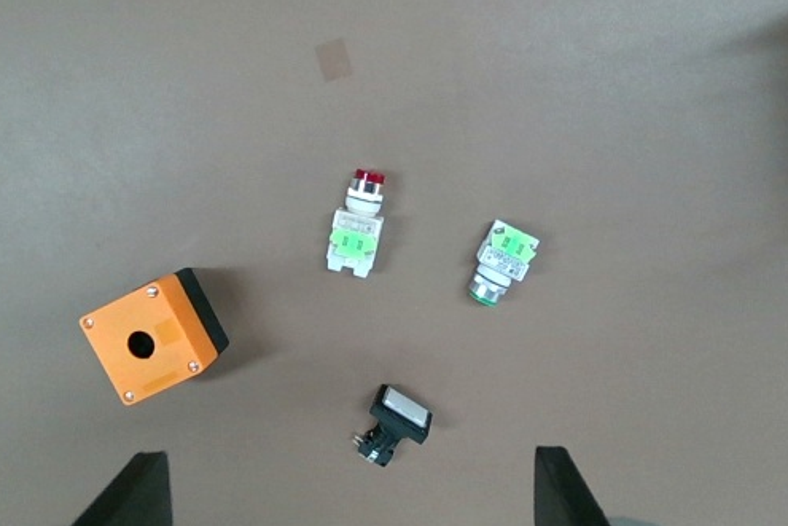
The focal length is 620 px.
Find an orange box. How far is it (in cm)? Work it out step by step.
Position in the image: (158, 335)
Opposite edges: (134, 292), (178, 381)
Apparent span = √((178 - 134)² + (381 - 292)²) = 99 px
Real span ≈ 7.4 cm
Depth = focal length · real span / apparent span = 620 · 7.4 / 99 = 46.3 cm
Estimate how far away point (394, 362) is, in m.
0.519
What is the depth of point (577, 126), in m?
0.485
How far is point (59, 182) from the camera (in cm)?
51.4
